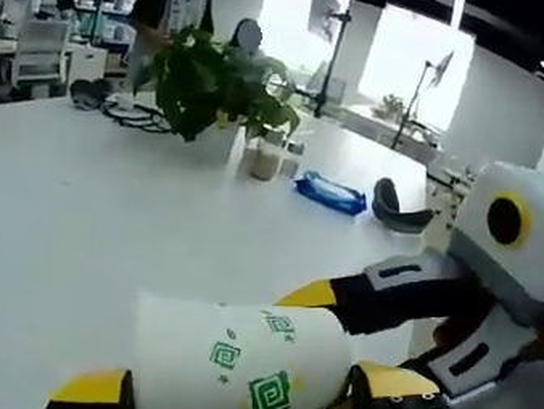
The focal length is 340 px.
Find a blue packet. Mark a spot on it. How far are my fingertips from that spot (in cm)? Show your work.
Where the fingertips would meet: pixel (234, 342), depth: about 12.4 cm
Blue packet: pixel (321, 189), depth: about 79.1 cm
Ahead = object depth - fingertip depth = 79.1 - 12.4 = 66.7 cm
Right of the fingertips: about 19.1 cm
Down from the fingertips: about -10.3 cm
Total distance = sqrt(ahead^2 + right^2 + down^2) = sqrt(66.7^2 + 19.1^2 + (-10.3)^2) = 70.1 cm
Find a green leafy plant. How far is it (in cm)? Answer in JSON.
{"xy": [210, 84], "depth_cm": 67.0}
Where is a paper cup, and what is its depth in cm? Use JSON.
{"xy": [221, 372], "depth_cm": 10.0}
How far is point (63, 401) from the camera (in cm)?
7.8
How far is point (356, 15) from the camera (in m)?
4.906
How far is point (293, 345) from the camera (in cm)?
11.4
